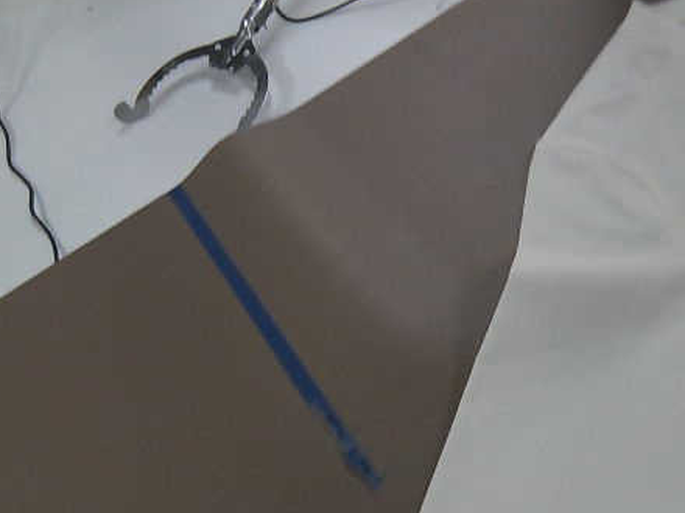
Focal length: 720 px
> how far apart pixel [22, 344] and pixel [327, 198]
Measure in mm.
224
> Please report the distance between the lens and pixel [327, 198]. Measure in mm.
511
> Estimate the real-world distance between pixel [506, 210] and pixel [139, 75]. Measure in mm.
502
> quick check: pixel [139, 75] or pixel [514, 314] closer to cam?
pixel [514, 314]
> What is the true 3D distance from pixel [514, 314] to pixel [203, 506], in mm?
201
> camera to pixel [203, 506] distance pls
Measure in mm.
393
